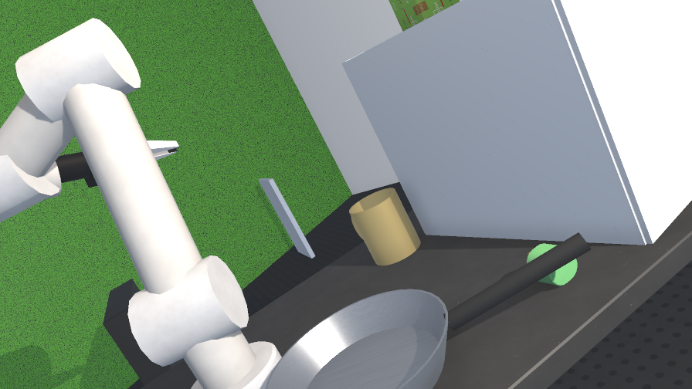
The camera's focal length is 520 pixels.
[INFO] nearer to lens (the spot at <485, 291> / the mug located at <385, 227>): spot at <485, 291>
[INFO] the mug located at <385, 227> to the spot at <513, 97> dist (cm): 33.7
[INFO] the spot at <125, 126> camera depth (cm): 71.2
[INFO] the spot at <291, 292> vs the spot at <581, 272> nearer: spot at <581, 272>
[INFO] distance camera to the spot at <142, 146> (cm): 72.1
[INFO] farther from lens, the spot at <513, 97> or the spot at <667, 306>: spot at <667, 306>
